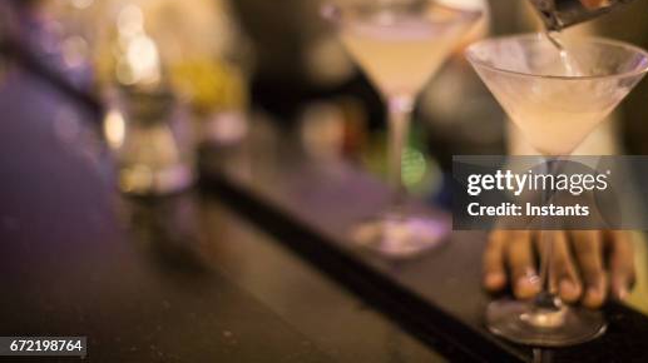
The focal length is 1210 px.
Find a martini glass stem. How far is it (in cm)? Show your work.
Pixel: (545, 254)
Edge pixels: (547, 309), (549, 159)
Size in pixels = sqrt((549 - 547)^2 + (309 - 159)^2) = 150 px
Real size ≈ 8.8 cm
Distance = focal length * real size / size in pixels = 1210 * 8.8 / 150 = 71.0 cm
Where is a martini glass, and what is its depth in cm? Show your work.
Pixel: (554, 132)
Edge pixels: (542, 344), (562, 39)
Size in pixels = sqrt((562 - 542)^2 + (344 - 39)^2) = 306 px
Real size ≈ 17.4 cm
Distance = focal length * real size / size in pixels = 1210 * 17.4 / 306 = 68.8 cm
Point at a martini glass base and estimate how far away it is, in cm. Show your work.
Pixel: (543, 323)
Edge pixels: (485, 318), (606, 328)
Size in pixels = sqrt((606 - 485)^2 + (328 - 318)^2) = 121 px
Real size ≈ 7.0 cm
Distance = focal length * real size / size in pixels = 1210 * 7.0 / 121 = 70.0 cm
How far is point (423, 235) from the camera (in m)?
0.82
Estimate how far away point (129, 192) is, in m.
0.91
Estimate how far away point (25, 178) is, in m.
0.94
